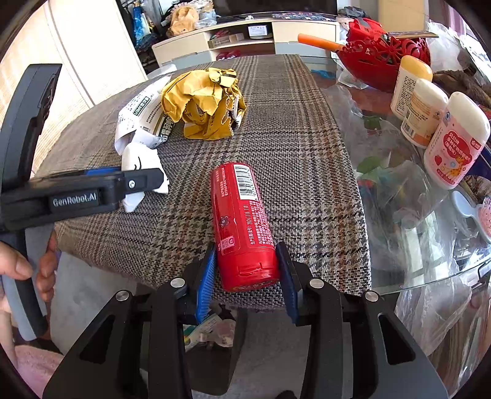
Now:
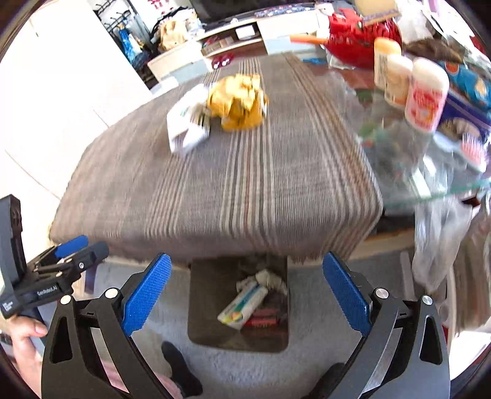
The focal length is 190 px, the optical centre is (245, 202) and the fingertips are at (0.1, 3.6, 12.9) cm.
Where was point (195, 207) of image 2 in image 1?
[124, 235]
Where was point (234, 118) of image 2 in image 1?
[197, 124]
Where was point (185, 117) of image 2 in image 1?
[140, 114]
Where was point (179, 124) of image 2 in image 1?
[130, 121]
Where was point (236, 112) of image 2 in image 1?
[194, 117]
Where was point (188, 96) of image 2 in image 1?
[150, 88]
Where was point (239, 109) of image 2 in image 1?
[199, 113]
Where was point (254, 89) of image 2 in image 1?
[224, 89]
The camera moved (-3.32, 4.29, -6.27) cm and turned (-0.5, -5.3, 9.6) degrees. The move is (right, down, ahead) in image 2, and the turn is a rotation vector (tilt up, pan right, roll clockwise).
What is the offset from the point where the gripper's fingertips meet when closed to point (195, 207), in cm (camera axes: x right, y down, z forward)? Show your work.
Same point in image 1: (124, 235)
Lens distortion: too large to triangulate
Depth by eye ≈ 22.6 cm
Right of the camera ≈ -6.1 cm
Down from the camera ≈ 0.6 cm
From the fingertips = (right, down, depth) − fingertips = (-6.1, 0.6, 22.6) − (0.1, 3.6, 12.9) = (-6.2, -3.0, 9.7) cm
Is that point where the fingertips would close? no
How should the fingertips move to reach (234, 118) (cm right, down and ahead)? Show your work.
Same point in image 1: (197, 124)
Lens distortion: too large to triangulate
Depth by eye ≈ 26.6 cm
Right of the camera ≈ -1.6 cm
Down from the camera ≈ -12.6 cm
From the fingertips = (right, down, depth) − fingertips = (-1.6, -12.6, 26.6) − (0.1, 3.6, 12.9) = (-1.7, -16.2, 13.7) cm
Is that point where the fingertips would close? no
